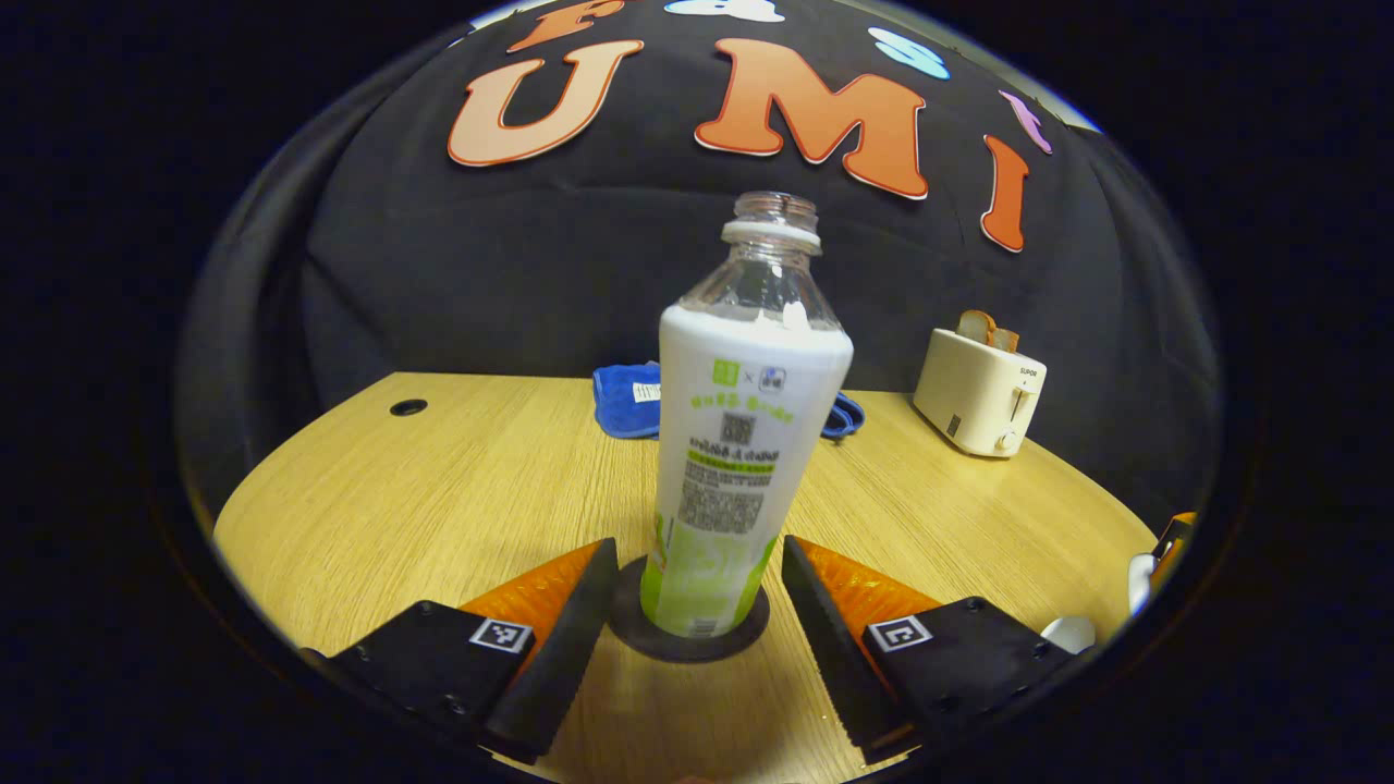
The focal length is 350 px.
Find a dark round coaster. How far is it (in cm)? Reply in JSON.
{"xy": [646, 638], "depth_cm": 13.1}
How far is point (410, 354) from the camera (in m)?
0.441
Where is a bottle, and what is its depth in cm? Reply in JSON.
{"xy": [753, 339], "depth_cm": 8.0}
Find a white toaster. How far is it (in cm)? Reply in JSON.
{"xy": [980, 382], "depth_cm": 34.8}
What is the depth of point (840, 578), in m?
0.107
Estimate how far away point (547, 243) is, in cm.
38.7
